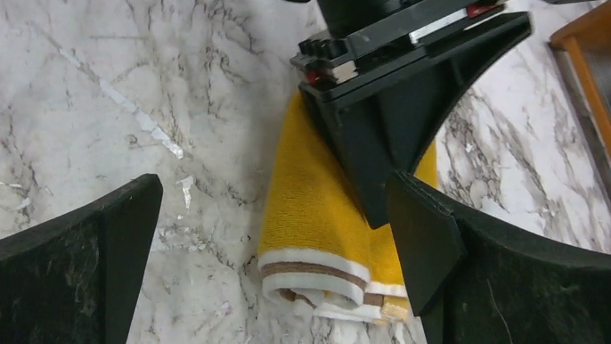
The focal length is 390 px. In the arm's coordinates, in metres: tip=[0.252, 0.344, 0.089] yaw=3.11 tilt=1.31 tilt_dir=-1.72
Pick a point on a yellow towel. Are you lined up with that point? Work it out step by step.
Yellow towel: pixel (326, 258)
Going straight down, the gripper lands at: (222, 217)
Error right in the image ~ 0.037 m
Error up in the image ~ -0.025 m
Image right, in the arm's axes = (cos(yaw), sin(yaw)) = (cos(3.11), sin(3.11)) = (-1.000, 0.032)
Image up, in the arm's axes = (-sin(yaw), cos(yaw)) = (-0.032, -1.000)
Move = error right * image right + error up * image up = 0.037 * (-1.000, 0.032) + (-0.025) * (-0.032, -1.000) = (-0.036, 0.026) m
New position = tip + move = (0.252, 0.344) + (-0.036, 0.026) = (0.216, 0.370) m
Distance to move = sqrt((-0.036)**2 + 0.026**2) = 0.044 m
Lined up (within 0.02 m)? 0.044 >= 0.02, so no
